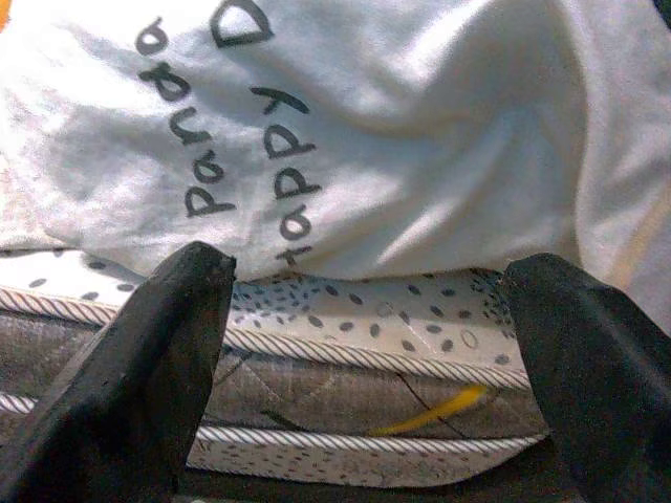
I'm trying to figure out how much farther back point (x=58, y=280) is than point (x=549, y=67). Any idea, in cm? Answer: 8.1 cm
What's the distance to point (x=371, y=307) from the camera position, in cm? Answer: 24.9 cm
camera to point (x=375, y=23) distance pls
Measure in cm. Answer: 14.6 cm
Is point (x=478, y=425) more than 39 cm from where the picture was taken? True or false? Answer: false
